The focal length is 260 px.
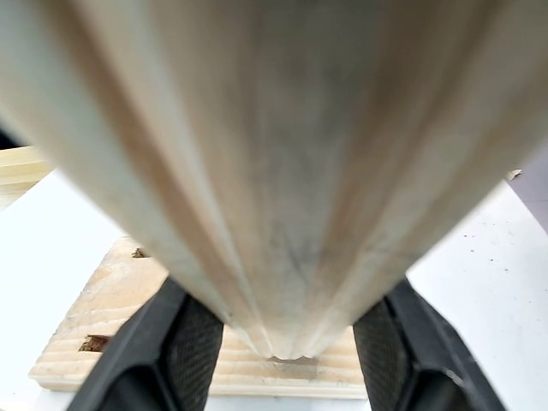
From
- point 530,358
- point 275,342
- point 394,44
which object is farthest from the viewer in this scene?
point 530,358

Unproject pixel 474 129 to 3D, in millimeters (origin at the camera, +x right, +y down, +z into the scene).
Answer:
(27, -14, 37)

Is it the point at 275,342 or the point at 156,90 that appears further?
the point at 275,342

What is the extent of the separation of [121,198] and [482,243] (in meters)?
0.29

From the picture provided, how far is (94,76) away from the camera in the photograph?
0.04 m

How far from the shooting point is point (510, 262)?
0.723ft

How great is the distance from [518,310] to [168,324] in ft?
0.80

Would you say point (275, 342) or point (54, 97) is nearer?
point (54, 97)

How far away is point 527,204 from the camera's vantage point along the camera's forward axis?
26.3 cm

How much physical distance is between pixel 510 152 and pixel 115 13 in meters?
0.06

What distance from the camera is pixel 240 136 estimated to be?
0.128ft

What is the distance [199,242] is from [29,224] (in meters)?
0.42

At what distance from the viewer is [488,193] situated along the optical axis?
0.04 m

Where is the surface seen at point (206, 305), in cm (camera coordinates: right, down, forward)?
(-2.0, 2.1, 6.9)

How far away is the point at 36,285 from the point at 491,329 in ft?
1.34

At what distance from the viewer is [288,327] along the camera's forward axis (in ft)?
0.25

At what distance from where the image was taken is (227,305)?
0.07 metres

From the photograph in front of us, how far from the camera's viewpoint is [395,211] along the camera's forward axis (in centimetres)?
4.6

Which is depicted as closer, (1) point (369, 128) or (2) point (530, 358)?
(1) point (369, 128)

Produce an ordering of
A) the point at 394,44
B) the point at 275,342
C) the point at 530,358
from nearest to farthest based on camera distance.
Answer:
the point at 394,44 < the point at 275,342 < the point at 530,358

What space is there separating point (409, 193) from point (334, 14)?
0.03m

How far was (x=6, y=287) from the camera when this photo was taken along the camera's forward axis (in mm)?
267

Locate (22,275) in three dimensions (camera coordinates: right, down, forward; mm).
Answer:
(-279, 53, 276)
